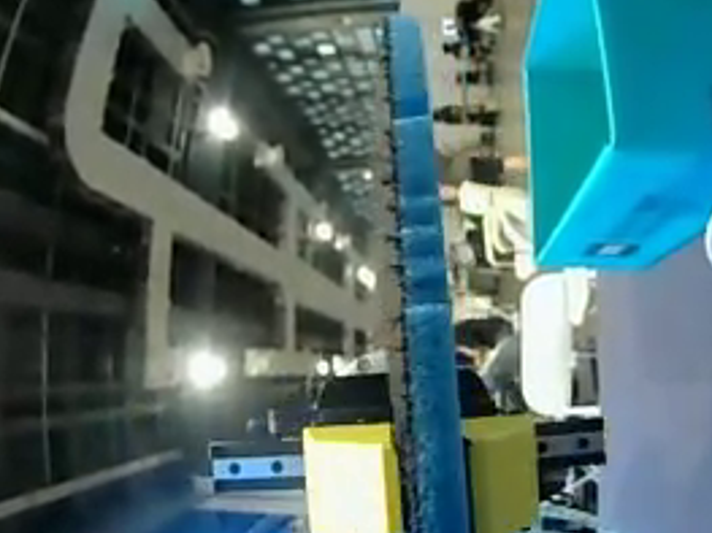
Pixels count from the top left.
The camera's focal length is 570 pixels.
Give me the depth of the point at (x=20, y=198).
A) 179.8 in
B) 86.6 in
A
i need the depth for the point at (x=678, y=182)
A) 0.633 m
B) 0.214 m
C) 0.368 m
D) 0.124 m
C
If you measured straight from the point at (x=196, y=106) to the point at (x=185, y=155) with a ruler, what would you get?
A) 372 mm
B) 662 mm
B
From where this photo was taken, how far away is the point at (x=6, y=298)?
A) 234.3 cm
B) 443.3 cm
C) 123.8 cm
B
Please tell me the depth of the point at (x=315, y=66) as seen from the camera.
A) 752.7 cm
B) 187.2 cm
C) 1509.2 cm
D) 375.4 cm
A
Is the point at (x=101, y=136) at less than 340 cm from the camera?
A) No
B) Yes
A
